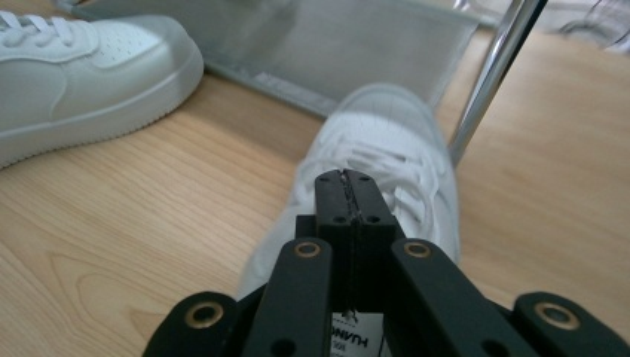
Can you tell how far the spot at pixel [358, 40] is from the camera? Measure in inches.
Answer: 14.5 inches
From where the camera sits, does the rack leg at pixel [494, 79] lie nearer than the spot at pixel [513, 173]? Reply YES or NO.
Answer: YES
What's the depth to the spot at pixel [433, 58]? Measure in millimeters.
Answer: 352 millimeters
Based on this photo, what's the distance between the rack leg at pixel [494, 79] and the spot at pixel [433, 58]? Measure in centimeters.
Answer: 17.8 centimeters
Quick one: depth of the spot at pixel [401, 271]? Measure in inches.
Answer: 2.6 inches
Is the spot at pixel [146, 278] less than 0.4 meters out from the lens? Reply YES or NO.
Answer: YES
